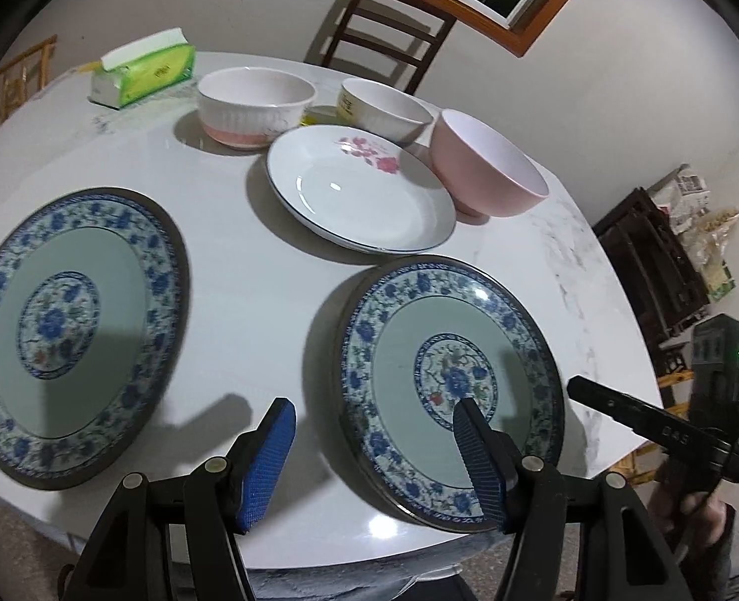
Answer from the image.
Input: So how far away from us is the spot at pixel (x=283, y=272) in this picture, in centimetres? Round it. Digits only.
Output: 20
Input: How far back from the lens is the yellow label near (x=347, y=104), in centimetres? Round it. Digits only.
Output: 28
Input: How far is the spot at pixel (x=491, y=88) from me, looking through this camera, in centimetres? Round it. Digits only.
Output: 100
Input: How much is the distance from the white marble table near (x=258, y=295) to the spot at pixel (x=472, y=155), in centimetres? Round it. Digits only.
Output: 22
Input: The white marble table near (x=258, y=295) vs the pink bowl near (x=486, y=165): is the first one nearer the camera?
Output: Yes.
Input: Next, the distance between the pink bowl near (x=486, y=165) and the spot at pixel (x=292, y=130). I need it in centimetres. Round it. Digits only.
Output: 18
Input: What distance separates the spot at pixel (x=580, y=339) from the camera, in centimetres? Round it. Digits only.
Output: 31
Input: What's the distance between the yellow label near (x=347, y=104) and the spot at pixel (x=580, y=339), in centimetres? Round it. Digits only.
Output: 38
